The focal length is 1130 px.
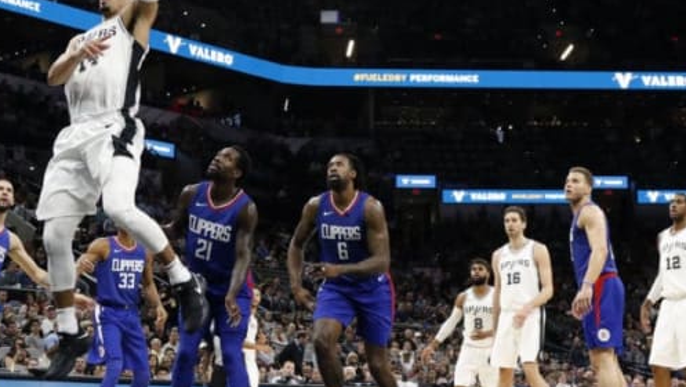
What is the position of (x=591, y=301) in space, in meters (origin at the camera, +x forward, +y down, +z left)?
(9.43, 0.89, -2.05)

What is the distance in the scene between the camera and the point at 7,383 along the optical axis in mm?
11141

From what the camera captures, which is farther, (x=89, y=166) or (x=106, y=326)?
(x=106, y=326)

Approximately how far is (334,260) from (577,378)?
1443 centimetres

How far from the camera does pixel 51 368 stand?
694cm

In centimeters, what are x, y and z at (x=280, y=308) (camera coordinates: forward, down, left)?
(2336, 238, 128)

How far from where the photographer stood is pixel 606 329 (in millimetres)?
9459

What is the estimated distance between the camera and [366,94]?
40325mm

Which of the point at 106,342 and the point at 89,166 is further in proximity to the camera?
the point at 106,342

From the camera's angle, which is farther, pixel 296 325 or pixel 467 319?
pixel 296 325

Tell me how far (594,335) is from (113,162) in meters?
4.70

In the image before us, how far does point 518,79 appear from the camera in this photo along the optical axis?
37.4 m

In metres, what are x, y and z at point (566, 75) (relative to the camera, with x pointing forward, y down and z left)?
(37.39, -3.88, -7.35)

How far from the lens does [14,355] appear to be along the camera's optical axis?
569 inches

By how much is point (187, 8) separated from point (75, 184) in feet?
98.2

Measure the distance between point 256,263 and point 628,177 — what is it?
1401 cm

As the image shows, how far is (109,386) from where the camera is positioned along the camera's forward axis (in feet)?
32.1

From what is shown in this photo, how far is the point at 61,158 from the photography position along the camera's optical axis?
6729mm

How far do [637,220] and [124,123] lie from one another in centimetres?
3314

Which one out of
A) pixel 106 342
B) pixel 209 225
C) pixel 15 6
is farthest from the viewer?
pixel 15 6

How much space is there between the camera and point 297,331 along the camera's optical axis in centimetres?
2091

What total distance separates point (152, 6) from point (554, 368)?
16.8m

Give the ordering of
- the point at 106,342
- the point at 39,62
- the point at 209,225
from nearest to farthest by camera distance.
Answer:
the point at 209,225 < the point at 106,342 < the point at 39,62
